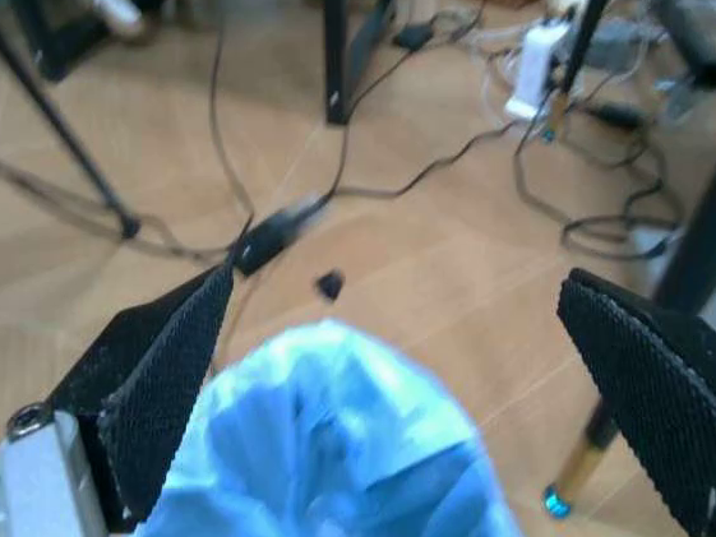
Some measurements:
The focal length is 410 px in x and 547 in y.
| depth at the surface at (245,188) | 90.1 cm |
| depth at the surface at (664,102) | 109.1 cm |
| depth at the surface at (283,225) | 77.9 cm |
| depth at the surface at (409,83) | 123.3 cm |
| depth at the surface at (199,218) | 83.9 cm |
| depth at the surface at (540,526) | 48.5 cm |
